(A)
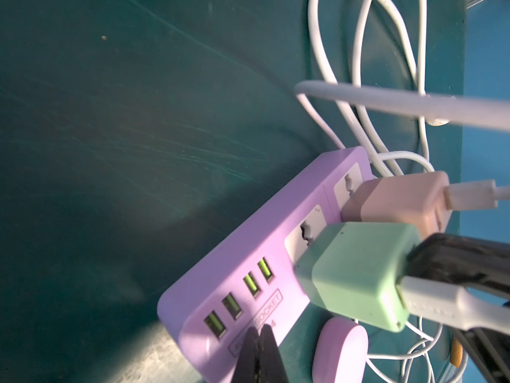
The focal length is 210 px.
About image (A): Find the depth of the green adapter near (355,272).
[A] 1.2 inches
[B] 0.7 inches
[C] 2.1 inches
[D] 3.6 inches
D
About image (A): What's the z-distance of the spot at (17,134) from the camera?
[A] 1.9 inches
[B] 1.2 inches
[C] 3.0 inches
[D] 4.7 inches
C
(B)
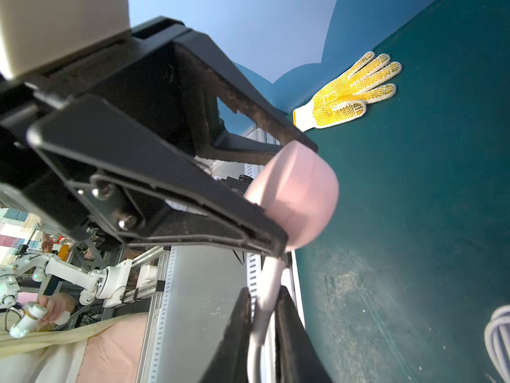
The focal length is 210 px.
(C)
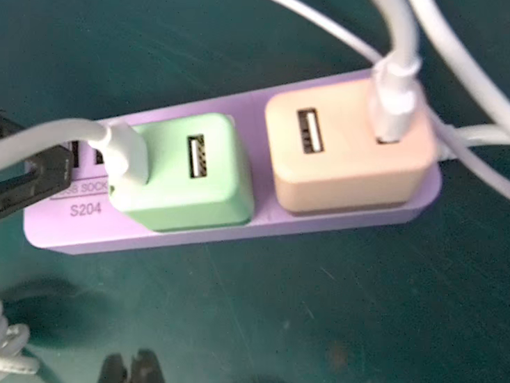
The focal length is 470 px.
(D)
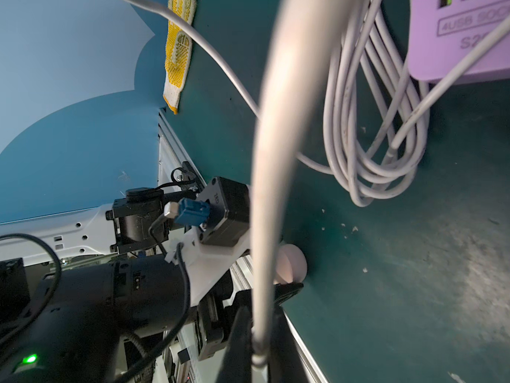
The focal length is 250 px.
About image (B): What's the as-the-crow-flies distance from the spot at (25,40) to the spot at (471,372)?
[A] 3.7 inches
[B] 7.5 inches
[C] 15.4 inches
C
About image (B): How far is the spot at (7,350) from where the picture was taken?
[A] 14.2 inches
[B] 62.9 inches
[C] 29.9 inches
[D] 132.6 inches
C
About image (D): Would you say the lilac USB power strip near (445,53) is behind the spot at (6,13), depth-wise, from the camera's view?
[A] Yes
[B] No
B
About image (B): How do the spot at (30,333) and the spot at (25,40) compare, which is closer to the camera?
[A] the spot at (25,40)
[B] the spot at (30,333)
A
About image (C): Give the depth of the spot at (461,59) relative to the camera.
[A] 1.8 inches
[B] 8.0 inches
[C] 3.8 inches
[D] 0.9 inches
B
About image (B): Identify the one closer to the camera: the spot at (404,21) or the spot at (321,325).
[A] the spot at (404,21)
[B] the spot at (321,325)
B
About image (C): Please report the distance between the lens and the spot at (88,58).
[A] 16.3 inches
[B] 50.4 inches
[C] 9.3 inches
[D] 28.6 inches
C
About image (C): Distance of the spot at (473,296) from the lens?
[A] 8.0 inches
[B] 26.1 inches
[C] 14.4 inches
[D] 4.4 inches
A
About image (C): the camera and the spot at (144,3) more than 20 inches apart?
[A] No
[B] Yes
A
